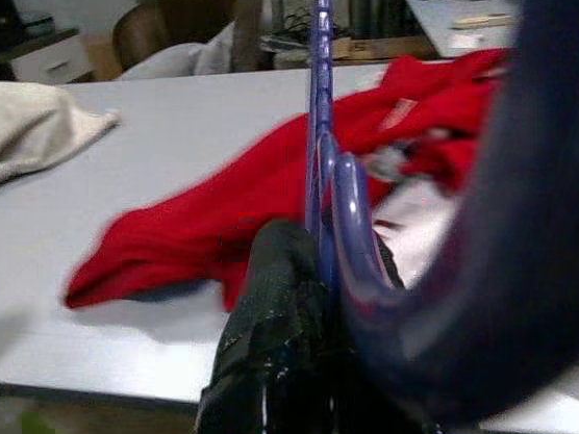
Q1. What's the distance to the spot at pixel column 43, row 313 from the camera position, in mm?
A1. 338 mm

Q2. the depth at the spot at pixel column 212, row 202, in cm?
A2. 32.6 cm

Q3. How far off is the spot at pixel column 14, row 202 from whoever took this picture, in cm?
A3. 49.7 cm

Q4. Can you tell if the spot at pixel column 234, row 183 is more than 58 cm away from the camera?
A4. no

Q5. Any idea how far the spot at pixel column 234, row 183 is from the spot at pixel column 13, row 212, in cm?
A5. 30.6 cm

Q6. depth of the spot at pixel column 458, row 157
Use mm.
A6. 311 mm

